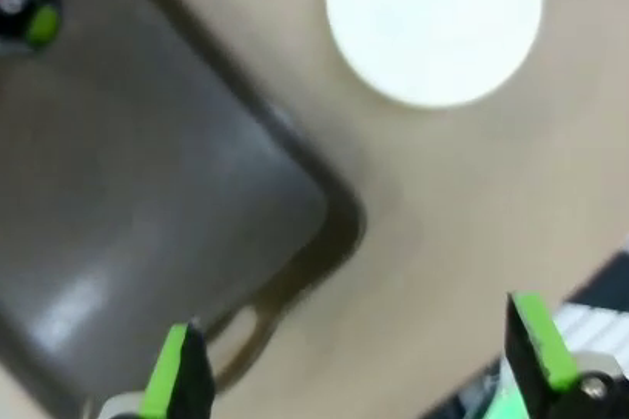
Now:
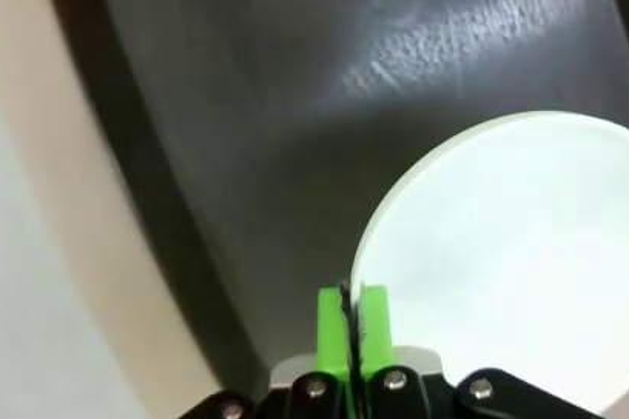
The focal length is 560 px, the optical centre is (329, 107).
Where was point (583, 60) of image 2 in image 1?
[183, 108]
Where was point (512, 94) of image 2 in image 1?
[138, 158]
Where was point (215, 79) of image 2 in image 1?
out of view
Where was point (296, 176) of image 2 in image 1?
[34, 262]
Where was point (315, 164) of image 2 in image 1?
[40, 251]
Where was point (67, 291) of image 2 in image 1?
out of view
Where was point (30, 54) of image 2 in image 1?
out of view
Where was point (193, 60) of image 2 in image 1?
out of view
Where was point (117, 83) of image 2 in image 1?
out of view
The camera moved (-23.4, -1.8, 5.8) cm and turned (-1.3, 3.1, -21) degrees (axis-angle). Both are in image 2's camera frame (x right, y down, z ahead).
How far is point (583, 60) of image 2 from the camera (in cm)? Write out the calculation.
Same point in image 1: (183, 108)
Lens distortion: too large to triangulate
Depth by eye ≈ 27.3 cm
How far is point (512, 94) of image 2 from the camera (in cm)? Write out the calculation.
Same point in image 1: (138, 158)
Lens distortion: too large to triangulate
Depth by eye ≈ 27.4 cm
